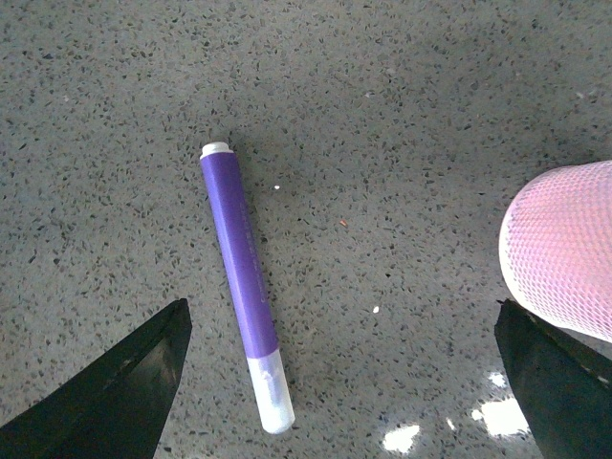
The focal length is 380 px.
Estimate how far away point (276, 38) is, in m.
0.183
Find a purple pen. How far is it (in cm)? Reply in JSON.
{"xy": [217, 160], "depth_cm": 16.7}
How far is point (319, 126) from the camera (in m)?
0.184
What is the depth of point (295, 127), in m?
0.183
